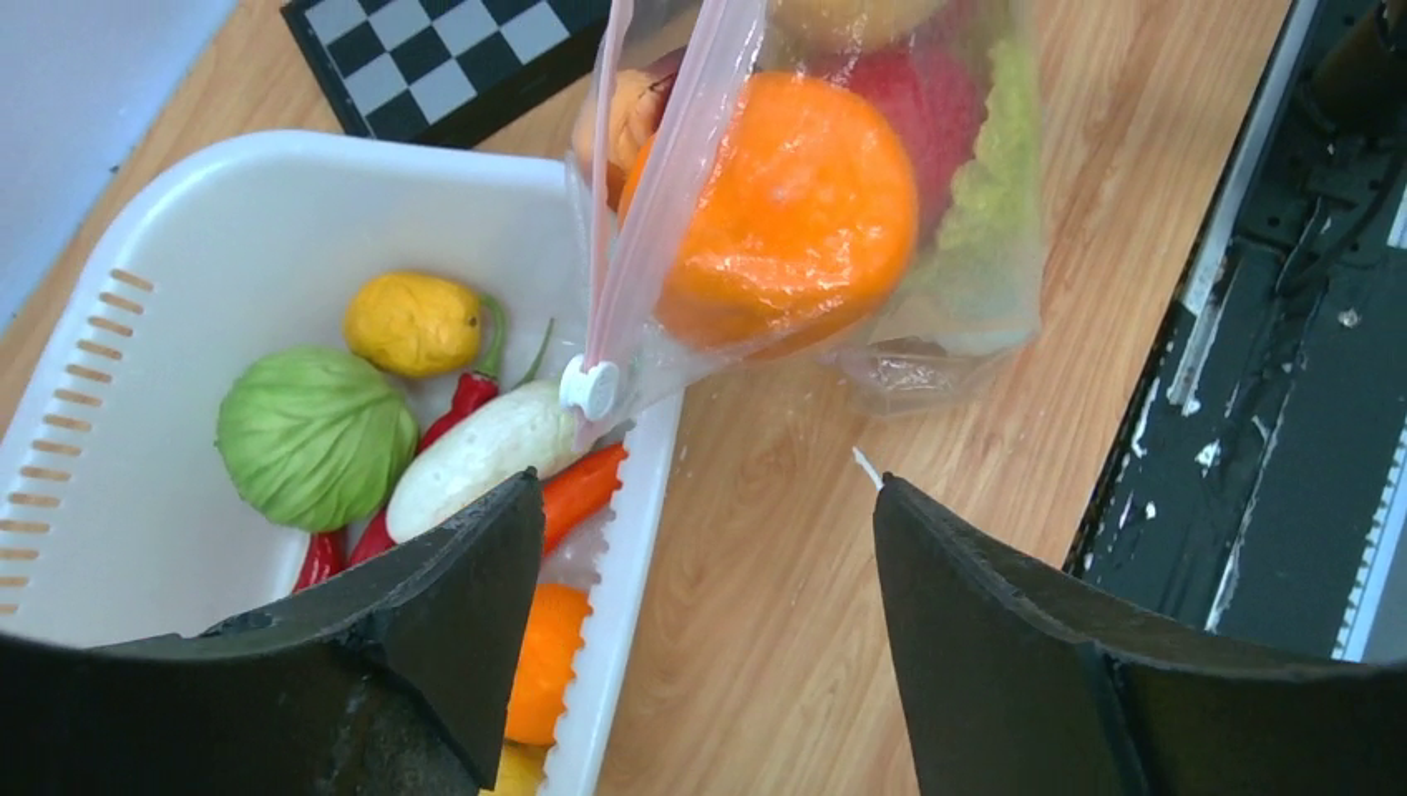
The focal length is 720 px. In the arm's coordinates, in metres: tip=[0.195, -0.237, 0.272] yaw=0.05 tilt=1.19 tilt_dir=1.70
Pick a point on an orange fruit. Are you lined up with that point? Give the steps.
Orange fruit: at (793, 256)
Going straight down, the gripper lands at: (795, 570)
Offset right in the image ≈ 0.017 m
Offset up in the image ≈ 0.060 m
Image right, in the arm's axes = (cos(yaw), sin(yaw)) = (cos(0.05), sin(0.05)) = (0.999, 0.050)
Image up, in the arm's axes = (-sin(yaw), cos(yaw)) = (-0.050, 0.999)
Move = offset right * image right + offset up * image up = 0.017 * (0.999, 0.050) + 0.060 * (-0.050, 0.999) = (0.014, 0.061) m
Goal = tip + move = (0.195, -0.237) + (0.014, 0.061) = (0.209, -0.176) m
Distance to move = sqrt(0.014^2 + 0.061^2) = 0.063 m
Lined up (within 0.02 m)? 0.063 >= 0.02, so no
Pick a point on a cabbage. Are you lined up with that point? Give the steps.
Cabbage: at (314, 427)
Going straight down, the gripper lands at: (795, 570)
Offset right in the image ≈ -0.231 m
Offset up in the image ≈ 0.062 m
Image right, in the arm's axes = (cos(yaw), sin(yaw)) = (cos(0.05), sin(0.05)) = (0.999, 0.050)
Image up, in the arm's axes = (-sin(yaw), cos(yaw)) = (-0.050, 0.999)
Move = offset right * image right + offset up * image up = -0.231 * (0.999, 0.050) + 0.062 * (-0.050, 0.999) = (-0.234, 0.050) m
Goal = tip + move = (0.195, -0.237) + (-0.234, 0.050) = (-0.039, -0.187) m
Distance to move = sqrt((-0.234)^2 + 0.050^2) = 0.239 m
Lined up (within 0.02 m)? 0.239 >= 0.02, so no
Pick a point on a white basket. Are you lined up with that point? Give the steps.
White basket: at (231, 261)
Going straight down, the gripper lands at: (795, 570)
Offset right in the image ≈ -0.276 m
Offset up in the image ≈ 0.145 m
Image right, in the arm's axes = (cos(yaw), sin(yaw)) = (cos(0.05), sin(0.05)) = (0.999, 0.050)
Image up, in the arm's axes = (-sin(yaw), cos(yaw)) = (-0.050, 0.999)
Move = offset right * image right + offset up * image up = -0.276 * (0.999, 0.050) + 0.145 * (-0.050, 0.999) = (-0.283, 0.131) m
Goal = tip + move = (0.195, -0.237) + (-0.283, 0.131) = (-0.088, -0.106) m
Distance to move = sqrt((-0.283)^2 + 0.131^2) = 0.312 m
Lined up (within 0.02 m)? 0.312 >= 0.02, so no
